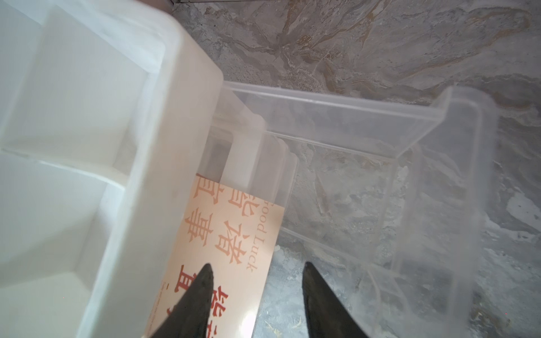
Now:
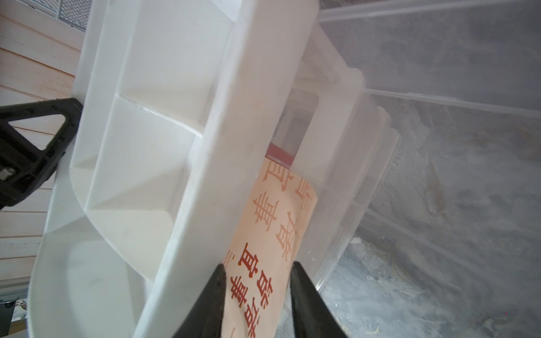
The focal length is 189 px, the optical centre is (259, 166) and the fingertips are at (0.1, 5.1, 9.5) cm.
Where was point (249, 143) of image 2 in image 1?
[173, 190]
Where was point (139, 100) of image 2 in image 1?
[32, 152]
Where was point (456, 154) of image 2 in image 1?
[330, 168]
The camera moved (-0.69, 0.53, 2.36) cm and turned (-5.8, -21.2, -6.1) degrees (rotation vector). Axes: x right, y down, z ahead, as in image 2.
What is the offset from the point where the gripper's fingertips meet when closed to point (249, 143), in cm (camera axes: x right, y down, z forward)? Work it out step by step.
In image 1: (173, 190)
Lens distortion: small, but non-square pixels can throw off triangulation
Depth: about 7.9 cm
Right of the camera = (x - centre x) * depth / focal length = (249 - 259) * 7.9 / 189 = -0.4 cm
Down from the camera = (y - centre y) * depth / focal length = (143 - 166) * 7.9 / 189 = -1.0 cm
Offset = (right, down, depth) - fingertips = (-0.4, -1.0, 7.9) - (0.1, 5.1, 9.5) = (-0.5, -6.1, -1.6) cm
Between the fingers? no
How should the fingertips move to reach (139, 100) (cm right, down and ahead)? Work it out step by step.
In image 1: (32, 152)
Lens distortion: small, but non-square pixels can throw off triangulation
Depth: about 11.9 cm
Right of the camera: about -7.6 cm
Down from the camera: about -3.9 cm
Offset = (right, down, depth) - fingertips = (-7.6, -3.9, 11.9) - (0.1, 5.1, 9.5) = (-7.7, -9.0, 2.4) cm
Between the fingers? no
